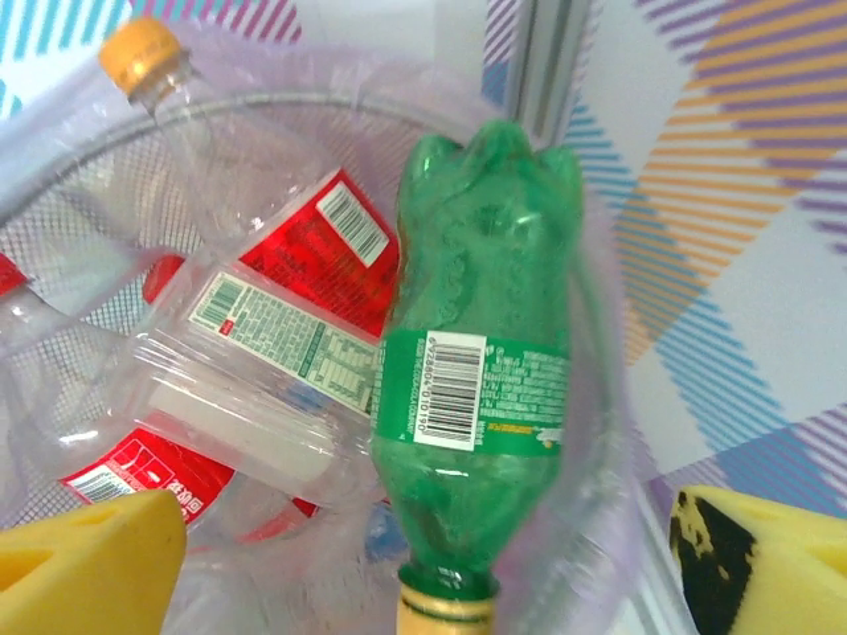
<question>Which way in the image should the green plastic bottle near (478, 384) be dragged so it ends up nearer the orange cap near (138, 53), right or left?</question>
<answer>left</answer>
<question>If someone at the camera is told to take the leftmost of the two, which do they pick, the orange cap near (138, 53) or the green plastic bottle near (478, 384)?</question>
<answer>the orange cap</answer>
